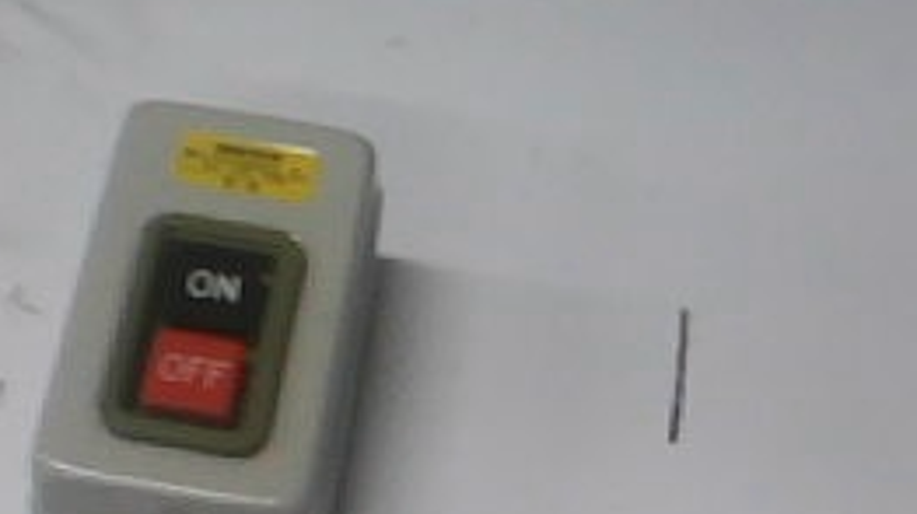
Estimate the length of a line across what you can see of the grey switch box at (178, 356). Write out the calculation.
True size: about 5.9 cm
Edge pixels: (63, 335), (355, 390)
Size in the image = sqrt((355 - 63)^2 + (390 - 335)^2) = 297 px
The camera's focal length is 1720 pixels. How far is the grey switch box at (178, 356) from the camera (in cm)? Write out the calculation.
Depth = focal length * true size / size in the image = 1720 * 5.9 / 297 = 34.2 cm
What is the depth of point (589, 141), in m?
0.44
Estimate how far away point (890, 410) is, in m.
0.40
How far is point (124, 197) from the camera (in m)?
0.35
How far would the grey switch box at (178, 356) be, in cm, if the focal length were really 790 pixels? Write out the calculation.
Depth = focal length * true size / size in the image = 790 * 5.9 / 297 = 15.7 cm
